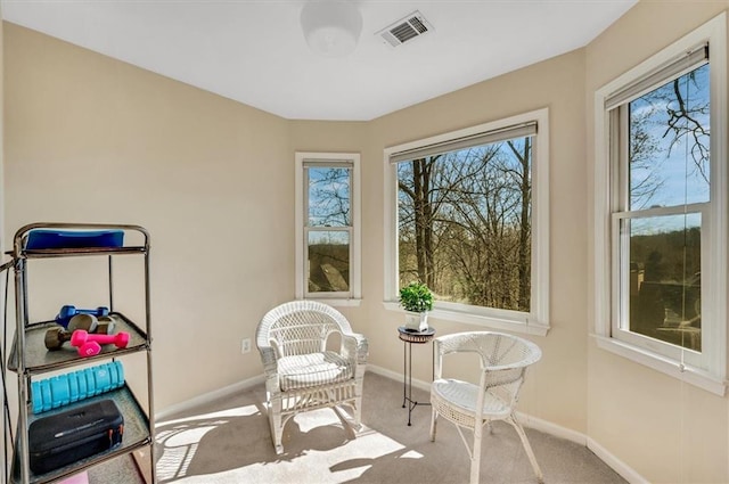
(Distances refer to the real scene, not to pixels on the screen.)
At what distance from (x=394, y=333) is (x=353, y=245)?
923mm

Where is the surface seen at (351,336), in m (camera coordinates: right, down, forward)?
(-0.09, 0.68, 2.34)

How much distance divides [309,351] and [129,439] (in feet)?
4.98

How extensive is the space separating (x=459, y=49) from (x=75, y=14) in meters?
2.14

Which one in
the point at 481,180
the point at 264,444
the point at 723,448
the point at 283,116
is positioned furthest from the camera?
the point at 283,116

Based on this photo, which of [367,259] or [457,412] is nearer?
[457,412]

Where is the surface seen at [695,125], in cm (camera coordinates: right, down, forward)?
(151, -53, 149)

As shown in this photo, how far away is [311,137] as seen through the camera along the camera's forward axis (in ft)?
10.4

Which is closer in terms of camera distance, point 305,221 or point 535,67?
point 535,67

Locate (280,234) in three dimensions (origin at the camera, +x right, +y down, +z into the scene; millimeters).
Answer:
(-789, -75, 3082)

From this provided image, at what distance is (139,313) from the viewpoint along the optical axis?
2.24 meters

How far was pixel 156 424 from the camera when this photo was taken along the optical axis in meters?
2.28

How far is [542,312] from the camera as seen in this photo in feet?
7.23

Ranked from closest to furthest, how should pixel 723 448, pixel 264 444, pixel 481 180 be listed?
1. pixel 723 448
2. pixel 264 444
3. pixel 481 180

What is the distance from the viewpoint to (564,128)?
2111 mm

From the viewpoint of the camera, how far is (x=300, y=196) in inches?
124

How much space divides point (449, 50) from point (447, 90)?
57cm

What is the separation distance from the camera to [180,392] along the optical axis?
245 centimetres

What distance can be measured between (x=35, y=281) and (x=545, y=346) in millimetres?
3120

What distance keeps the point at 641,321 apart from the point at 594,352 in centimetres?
35

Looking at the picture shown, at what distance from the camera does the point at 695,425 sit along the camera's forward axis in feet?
4.69

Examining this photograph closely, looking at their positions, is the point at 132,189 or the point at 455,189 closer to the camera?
the point at 132,189

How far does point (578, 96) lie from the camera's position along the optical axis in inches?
81.0
